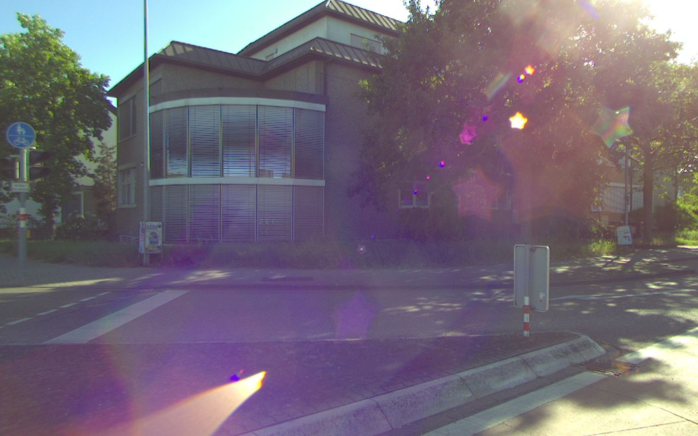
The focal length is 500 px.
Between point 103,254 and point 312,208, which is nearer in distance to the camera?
point 103,254

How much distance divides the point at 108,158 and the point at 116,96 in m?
8.01

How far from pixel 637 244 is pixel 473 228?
354 inches

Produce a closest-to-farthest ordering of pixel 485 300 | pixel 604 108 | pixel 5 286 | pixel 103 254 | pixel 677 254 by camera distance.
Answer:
1. pixel 485 300
2. pixel 5 286
3. pixel 604 108
4. pixel 103 254
5. pixel 677 254

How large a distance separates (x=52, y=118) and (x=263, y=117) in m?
11.7

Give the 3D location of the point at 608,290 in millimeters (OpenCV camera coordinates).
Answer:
(5874, 1585, 10991)

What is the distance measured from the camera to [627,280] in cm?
1295

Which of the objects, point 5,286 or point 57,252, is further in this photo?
point 57,252

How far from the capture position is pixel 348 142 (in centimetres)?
2404

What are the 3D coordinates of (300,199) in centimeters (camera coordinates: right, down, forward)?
(-209, -79, 2198)

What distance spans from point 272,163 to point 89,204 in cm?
1647

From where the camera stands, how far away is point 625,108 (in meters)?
14.0

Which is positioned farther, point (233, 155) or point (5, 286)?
point (233, 155)

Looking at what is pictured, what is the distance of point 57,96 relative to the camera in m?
30.0

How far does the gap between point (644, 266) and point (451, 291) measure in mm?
8207

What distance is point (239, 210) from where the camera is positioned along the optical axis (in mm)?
21486

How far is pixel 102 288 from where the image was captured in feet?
35.9

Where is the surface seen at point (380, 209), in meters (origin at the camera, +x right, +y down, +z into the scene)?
(1.32, -0.34, 20.51)

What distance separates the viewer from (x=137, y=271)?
522 inches

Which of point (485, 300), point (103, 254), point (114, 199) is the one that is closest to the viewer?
point (485, 300)

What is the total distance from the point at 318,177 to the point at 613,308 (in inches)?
603

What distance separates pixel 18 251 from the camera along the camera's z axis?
19.0 meters

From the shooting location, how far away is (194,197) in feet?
71.7
